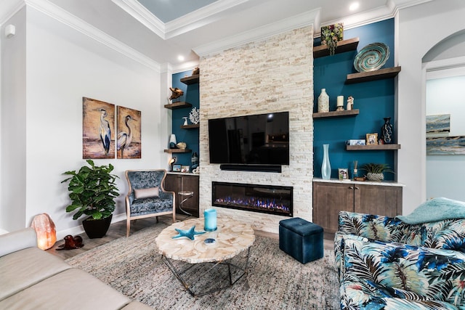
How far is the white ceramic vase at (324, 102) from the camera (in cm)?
305.1
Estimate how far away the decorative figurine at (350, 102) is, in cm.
297.3
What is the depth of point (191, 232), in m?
1.92
